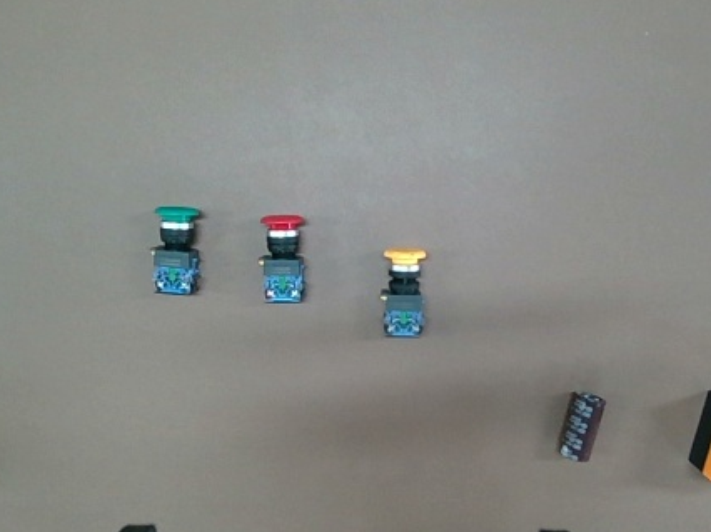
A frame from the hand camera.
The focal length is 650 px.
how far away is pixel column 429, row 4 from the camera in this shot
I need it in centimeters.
58.7cm
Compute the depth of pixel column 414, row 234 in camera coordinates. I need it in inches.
23.8in
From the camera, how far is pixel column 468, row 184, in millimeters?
598mm
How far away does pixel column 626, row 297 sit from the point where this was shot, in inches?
23.5in
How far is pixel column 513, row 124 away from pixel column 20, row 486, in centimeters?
59.7cm
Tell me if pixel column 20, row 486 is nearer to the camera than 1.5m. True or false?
true
